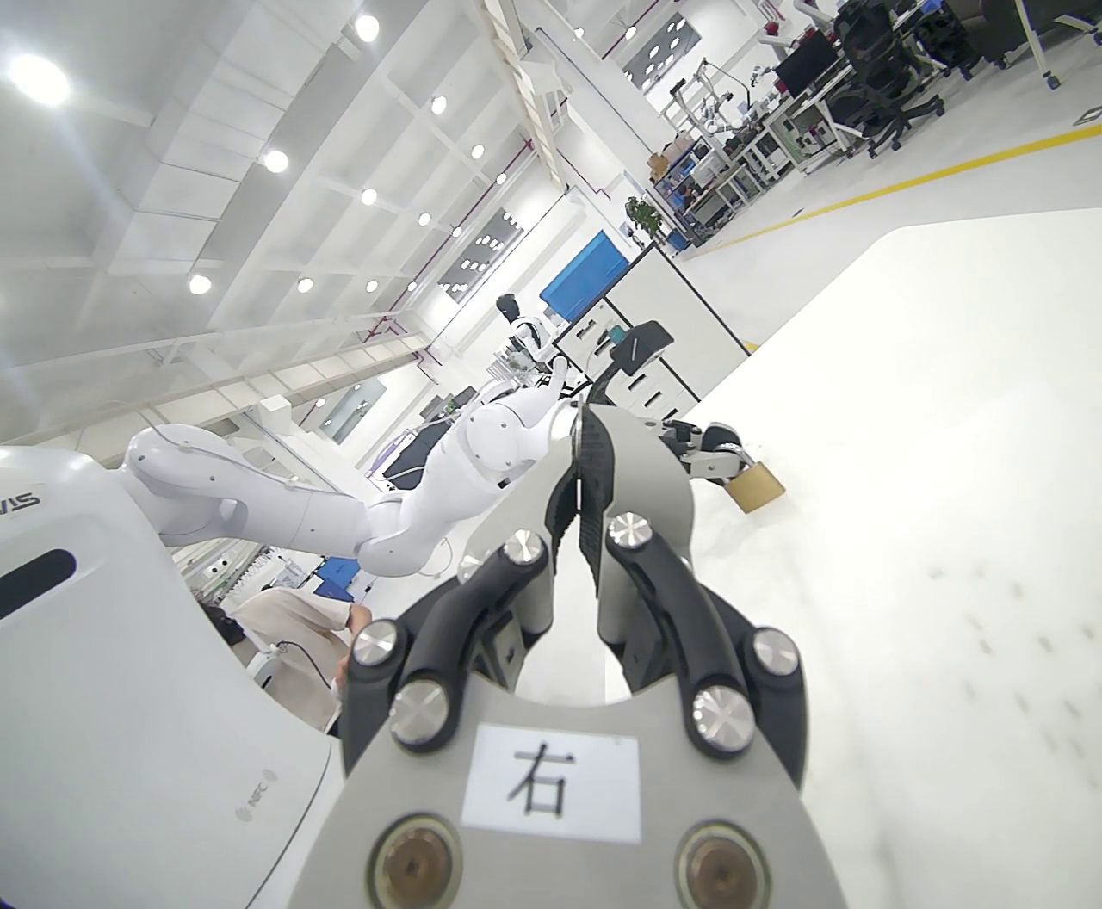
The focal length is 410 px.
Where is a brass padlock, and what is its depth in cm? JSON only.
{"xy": [755, 487], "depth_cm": 37.6}
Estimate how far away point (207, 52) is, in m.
2.133
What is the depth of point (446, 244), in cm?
584.9
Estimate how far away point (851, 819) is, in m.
0.175
